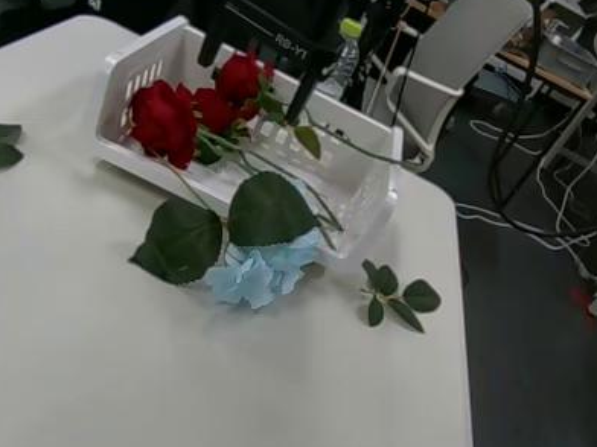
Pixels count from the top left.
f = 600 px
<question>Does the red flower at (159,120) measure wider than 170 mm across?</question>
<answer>no</answer>
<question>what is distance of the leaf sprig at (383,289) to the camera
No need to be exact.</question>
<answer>~751 mm</answer>
